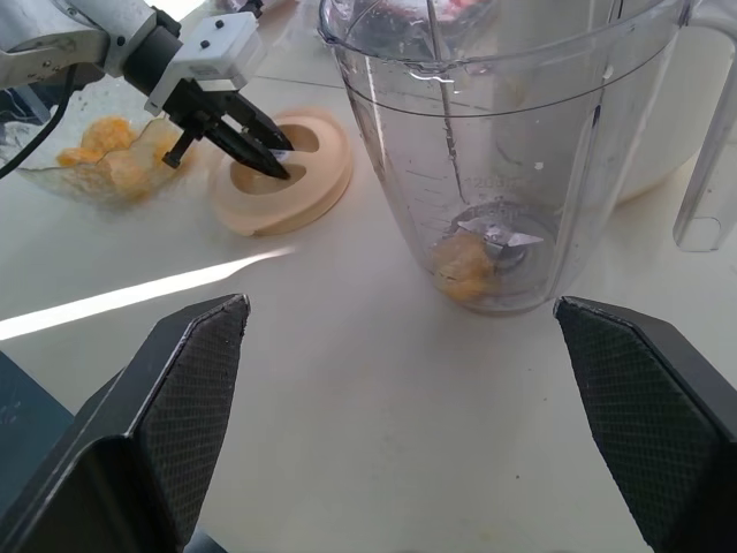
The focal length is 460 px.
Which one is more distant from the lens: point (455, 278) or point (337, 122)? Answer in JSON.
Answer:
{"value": "point (337, 122)"}
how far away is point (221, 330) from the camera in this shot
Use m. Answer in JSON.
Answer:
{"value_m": 0.083}
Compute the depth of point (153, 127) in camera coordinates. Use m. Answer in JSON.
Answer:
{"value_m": 0.423}
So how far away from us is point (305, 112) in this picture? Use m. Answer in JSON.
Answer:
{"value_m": 0.419}
